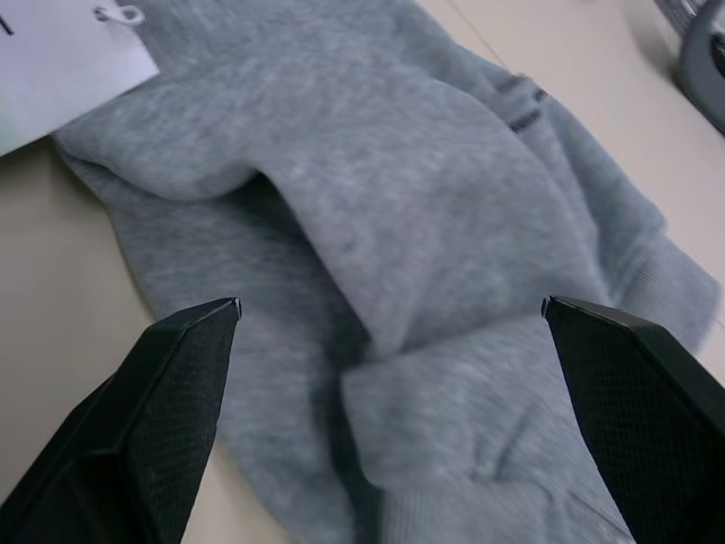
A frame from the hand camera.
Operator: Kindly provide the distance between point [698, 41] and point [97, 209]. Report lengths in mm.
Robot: As the crow flies, point [698, 41] to point [97, 209] is 468 millimeters.
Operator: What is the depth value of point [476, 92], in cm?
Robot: Point [476, 92] appears at a camera distance of 21.6 centimeters.
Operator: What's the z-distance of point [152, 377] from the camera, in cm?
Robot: Point [152, 377] sits 6.4 centimeters from the camera.
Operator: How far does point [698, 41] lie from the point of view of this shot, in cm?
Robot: In this image, the depth of point [698, 41] is roughly 37.1 centimeters.
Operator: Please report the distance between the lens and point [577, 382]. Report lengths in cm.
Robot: Point [577, 382] sits 8.9 centimeters from the camera.
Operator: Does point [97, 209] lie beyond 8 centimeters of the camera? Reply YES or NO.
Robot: YES
